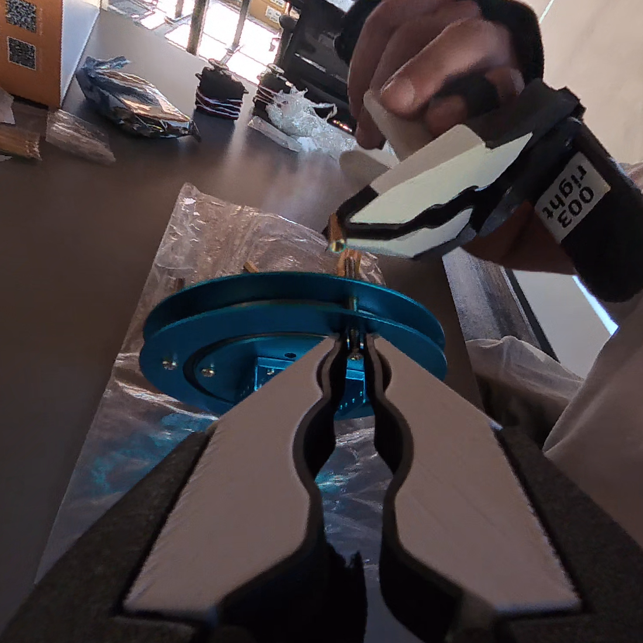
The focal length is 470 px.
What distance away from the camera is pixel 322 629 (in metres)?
0.169

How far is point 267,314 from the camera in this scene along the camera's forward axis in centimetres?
14.8

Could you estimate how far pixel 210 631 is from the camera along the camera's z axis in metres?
0.058

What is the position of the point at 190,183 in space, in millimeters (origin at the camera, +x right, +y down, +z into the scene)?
(-103, -106, 409)

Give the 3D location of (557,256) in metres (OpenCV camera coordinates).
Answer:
(0.207, -0.053, 0.405)

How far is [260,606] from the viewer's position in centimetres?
6.2

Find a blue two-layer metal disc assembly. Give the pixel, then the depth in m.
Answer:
[283,337], 0.157 m

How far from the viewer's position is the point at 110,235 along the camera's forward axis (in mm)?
313

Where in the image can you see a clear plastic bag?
[222, 234]

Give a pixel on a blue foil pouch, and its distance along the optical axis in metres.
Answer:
(137, 106), 0.426 metres

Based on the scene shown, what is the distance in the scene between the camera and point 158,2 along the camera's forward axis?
3810mm

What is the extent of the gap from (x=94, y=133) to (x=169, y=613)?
1.360 feet

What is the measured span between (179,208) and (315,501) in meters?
0.326

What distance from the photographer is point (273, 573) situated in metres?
0.064

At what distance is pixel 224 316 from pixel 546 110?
0.157 m

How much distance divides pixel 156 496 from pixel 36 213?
0.906ft

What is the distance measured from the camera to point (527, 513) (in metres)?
0.071
